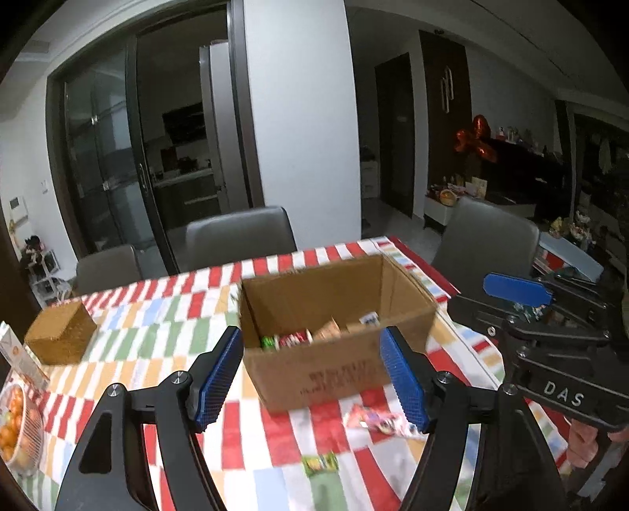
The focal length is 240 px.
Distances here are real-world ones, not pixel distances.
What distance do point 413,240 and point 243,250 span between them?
1.978 meters

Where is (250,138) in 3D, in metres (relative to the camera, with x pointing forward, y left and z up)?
(1.163, 0.334, 0.709)

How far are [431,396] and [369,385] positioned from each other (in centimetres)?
27.3

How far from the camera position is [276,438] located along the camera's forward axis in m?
0.270

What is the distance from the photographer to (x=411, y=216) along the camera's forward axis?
2.812 metres

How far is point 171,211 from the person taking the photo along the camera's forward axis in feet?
9.853

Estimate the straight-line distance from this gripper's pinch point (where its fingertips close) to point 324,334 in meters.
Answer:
0.240

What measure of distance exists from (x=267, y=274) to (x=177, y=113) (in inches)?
138.96

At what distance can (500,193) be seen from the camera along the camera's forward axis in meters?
2.198

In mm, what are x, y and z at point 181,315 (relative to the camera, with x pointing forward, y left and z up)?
(506, 309, -113)

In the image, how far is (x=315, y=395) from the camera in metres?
0.286

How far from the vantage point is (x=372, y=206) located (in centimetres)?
322.9

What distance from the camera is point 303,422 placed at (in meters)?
0.290

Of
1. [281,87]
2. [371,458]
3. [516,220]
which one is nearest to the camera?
[371,458]

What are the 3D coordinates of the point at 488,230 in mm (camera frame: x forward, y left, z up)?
(657, -606, 126)

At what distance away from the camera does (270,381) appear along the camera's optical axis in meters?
0.249

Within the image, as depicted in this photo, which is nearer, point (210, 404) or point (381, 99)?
point (210, 404)

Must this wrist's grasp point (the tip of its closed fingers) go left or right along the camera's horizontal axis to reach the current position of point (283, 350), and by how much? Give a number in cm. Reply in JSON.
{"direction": "left", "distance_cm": 2.7}

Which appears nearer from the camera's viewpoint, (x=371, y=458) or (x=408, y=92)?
(x=371, y=458)

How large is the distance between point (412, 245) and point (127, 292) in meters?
2.282

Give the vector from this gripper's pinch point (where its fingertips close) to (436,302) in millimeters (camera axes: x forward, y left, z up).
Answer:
(129, -149, -7)

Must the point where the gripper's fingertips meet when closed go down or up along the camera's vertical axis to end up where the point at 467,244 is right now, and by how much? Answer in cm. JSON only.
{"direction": "up", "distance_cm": 11.7}

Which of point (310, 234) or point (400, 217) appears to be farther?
point (400, 217)

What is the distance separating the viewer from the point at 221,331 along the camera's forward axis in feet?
1.506

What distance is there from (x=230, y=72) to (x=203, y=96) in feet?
0.908

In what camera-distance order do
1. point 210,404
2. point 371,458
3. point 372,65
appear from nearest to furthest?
point 210,404
point 371,458
point 372,65

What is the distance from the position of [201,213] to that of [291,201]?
2284mm
